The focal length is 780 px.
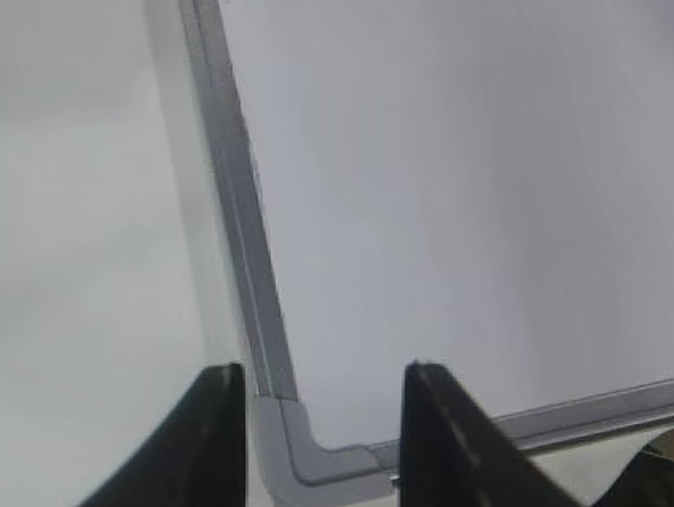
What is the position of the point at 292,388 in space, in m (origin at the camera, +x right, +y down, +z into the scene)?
(-0.019, 0.058, 0.343)

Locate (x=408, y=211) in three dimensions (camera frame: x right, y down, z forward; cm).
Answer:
(3.3, -2.0, 36.5)

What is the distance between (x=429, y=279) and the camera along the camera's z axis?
0.36m

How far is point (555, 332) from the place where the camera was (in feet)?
1.21

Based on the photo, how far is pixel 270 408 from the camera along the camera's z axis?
33.9cm

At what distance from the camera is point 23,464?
0.32 metres

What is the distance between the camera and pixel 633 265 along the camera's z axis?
1.246ft

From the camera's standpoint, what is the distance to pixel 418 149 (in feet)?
1.22

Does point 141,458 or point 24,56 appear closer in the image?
point 141,458

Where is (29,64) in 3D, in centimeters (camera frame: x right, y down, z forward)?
(-13.9, -8.5, 34.8)

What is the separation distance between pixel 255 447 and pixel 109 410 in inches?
2.51

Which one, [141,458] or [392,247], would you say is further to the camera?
[392,247]

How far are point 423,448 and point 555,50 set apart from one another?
32.9 cm

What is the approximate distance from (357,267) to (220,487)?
26.5cm

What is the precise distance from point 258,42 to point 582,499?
0.834ft

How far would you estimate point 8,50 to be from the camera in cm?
34.7

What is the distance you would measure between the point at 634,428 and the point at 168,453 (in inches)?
12.64

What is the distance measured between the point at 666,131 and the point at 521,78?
0.08m

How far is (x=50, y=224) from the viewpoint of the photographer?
0.34 meters

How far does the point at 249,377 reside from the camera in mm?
343
